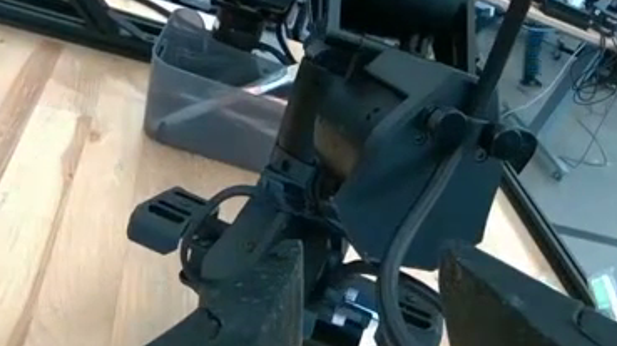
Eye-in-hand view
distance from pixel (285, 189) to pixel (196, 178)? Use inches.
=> The distance of pixel (285, 189) from pixel (196, 178) is about 8.8 inches.
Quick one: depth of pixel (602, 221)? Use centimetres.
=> The distance from the camera to pixel (602, 221) is 278.3 centimetres.
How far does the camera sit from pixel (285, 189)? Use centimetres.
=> From where the picture was taken, pixel (285, 189) is about 27.5 centimetres away.
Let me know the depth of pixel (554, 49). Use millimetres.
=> The depth of pixel (554, 49) is 4047 millimetres.
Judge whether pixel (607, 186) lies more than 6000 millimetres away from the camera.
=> Nope
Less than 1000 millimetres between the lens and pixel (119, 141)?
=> Yep
